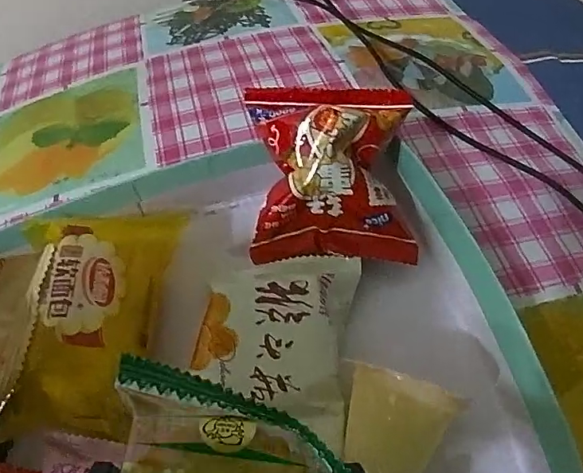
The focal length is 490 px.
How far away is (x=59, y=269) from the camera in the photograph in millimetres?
161

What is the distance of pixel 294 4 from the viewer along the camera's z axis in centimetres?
36.8

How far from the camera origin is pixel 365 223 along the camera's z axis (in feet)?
0.660

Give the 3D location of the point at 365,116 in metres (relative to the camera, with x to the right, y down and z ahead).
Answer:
(0.031, -0.050, 0.196)

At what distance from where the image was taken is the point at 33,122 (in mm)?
303

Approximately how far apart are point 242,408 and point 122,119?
0.762ft

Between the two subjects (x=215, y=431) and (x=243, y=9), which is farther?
(x=243, y=9)

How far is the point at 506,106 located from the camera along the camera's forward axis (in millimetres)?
282

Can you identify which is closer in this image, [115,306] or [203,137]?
[115,306]

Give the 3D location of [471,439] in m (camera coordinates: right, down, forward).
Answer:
(0.070, 0.071, 0.163)

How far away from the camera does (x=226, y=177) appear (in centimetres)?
23.3

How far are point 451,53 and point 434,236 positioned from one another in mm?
176

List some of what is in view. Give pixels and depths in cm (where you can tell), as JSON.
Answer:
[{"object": "red candy bag", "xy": [332, 181], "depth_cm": 19.0}, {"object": "white packet", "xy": [276, 333], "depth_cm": 17.3}, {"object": "shallow tray", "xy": [475, 277], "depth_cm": 18.5}, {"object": "black cable", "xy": [571, 166]}, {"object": "yellow packet", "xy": [93, 325], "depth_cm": 15.1}, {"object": "yellow jelly cup", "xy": [396, 428], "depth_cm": 13.9}]

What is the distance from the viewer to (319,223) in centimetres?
20.3

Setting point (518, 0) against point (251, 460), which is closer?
point (251, 460)

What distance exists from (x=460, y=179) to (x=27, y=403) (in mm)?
224

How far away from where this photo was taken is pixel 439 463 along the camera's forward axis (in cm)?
15.8

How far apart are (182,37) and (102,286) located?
254mm
